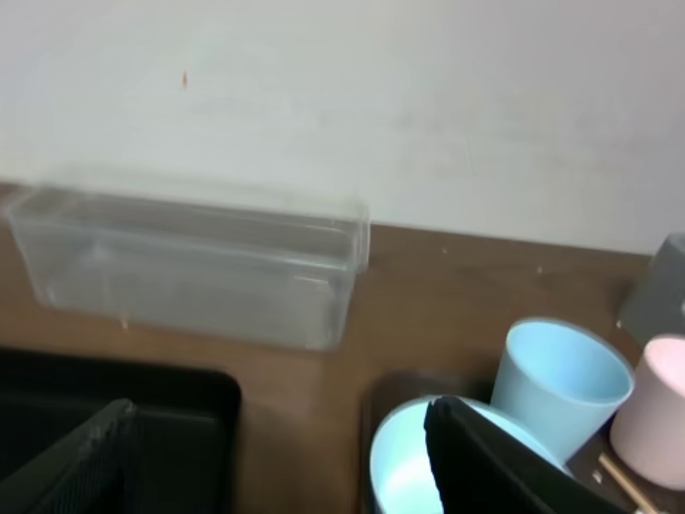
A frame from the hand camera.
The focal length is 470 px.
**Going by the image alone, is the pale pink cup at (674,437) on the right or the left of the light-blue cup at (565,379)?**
Right.

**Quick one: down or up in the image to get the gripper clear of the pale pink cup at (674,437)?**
Up.

